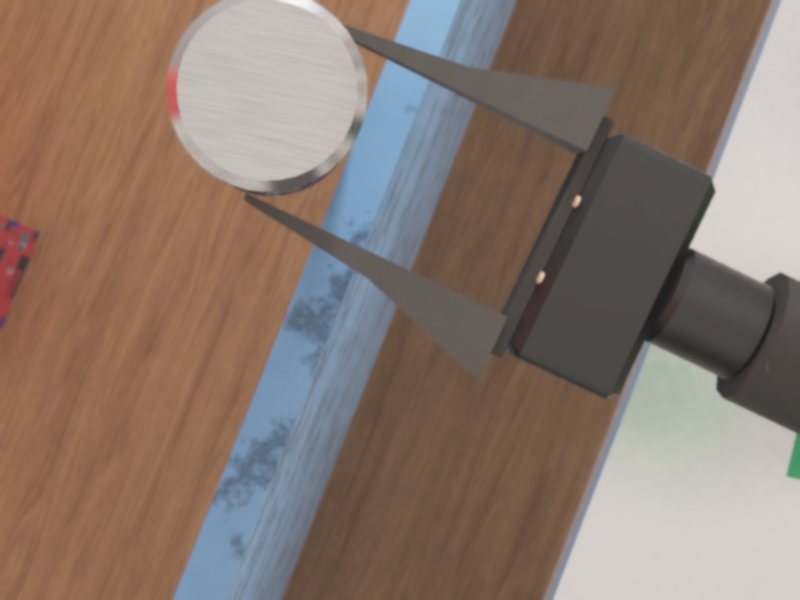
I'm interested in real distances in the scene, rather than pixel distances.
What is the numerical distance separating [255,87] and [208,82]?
1.7 centimetres

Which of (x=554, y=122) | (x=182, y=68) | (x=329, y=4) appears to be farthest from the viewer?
(x=329, y=4)

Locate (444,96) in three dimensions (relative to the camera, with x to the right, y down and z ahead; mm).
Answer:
(25, -115, 825)

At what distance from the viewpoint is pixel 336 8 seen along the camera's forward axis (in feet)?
5.313

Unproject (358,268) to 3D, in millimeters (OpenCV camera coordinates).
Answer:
(-17, -13, 591)

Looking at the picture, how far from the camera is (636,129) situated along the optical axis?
161.1cm

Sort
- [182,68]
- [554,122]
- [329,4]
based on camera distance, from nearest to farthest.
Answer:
[182,68], [554,122], [329,4]

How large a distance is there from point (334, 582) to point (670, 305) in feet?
3.458

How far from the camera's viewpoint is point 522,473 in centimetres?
158.9

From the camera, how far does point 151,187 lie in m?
1.608

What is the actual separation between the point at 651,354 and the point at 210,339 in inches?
30.43

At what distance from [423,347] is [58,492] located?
0.426 meters

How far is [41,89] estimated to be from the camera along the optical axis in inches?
63.56

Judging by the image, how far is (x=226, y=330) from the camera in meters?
1.599

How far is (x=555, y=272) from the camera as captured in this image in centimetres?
59.1

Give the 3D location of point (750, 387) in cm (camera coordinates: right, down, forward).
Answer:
(14.2, 3.5, 59.2)

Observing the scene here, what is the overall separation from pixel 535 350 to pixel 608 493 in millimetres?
344

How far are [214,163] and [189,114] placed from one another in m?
0.020

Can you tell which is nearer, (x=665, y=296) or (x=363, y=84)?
(x=363, y=84)

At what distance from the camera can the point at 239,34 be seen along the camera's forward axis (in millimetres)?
535

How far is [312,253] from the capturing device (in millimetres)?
625

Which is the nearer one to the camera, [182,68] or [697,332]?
[182,68]

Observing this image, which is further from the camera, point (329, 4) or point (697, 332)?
point (329, 4)
